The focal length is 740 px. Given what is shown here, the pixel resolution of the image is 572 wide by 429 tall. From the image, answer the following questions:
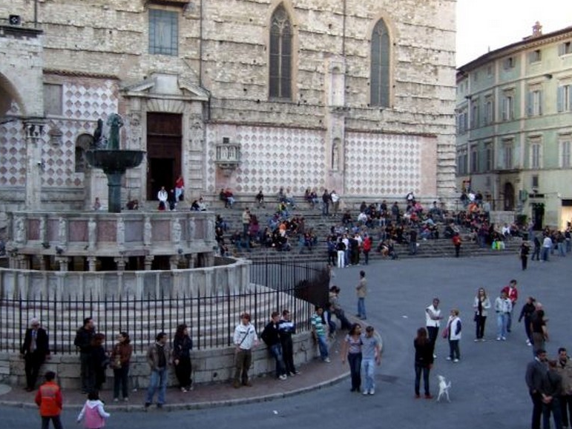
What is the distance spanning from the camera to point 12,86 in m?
27.0

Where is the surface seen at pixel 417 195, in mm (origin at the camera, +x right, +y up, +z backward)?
(7312, 1073, -41474)

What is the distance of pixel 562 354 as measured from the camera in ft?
34.6

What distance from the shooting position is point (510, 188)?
5256 cm

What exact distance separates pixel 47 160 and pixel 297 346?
65.3 ft

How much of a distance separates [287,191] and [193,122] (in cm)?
605

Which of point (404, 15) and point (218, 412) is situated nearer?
point (218, 412)

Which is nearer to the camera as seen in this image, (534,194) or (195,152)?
(195,152)

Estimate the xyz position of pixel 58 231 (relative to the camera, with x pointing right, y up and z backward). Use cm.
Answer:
(-484, -36, -1561)

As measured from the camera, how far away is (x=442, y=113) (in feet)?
138

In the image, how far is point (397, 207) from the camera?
126ft

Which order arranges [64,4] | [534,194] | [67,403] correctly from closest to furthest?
[67,403] → [64,4] → [534,194]

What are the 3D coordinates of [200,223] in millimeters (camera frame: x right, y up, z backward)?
(-1959, -205, -16915)

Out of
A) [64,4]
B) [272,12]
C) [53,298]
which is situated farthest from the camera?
[272,12]

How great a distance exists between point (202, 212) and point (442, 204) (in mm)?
27263

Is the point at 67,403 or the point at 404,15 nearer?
the point at 67,403

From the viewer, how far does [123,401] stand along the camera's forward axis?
11650 millimetres

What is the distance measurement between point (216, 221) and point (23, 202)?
7.85 metres

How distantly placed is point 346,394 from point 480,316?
18.2 feet

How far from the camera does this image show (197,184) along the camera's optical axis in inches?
1358

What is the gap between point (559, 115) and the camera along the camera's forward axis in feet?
155

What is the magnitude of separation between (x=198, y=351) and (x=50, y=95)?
21365 millimetres

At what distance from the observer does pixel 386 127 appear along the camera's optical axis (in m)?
39.9
